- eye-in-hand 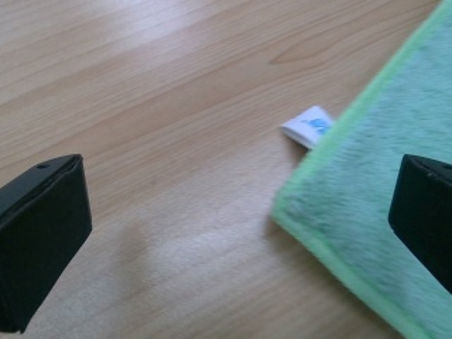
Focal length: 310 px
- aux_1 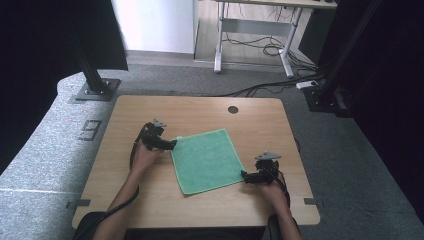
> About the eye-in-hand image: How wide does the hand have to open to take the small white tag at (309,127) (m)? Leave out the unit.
0.014
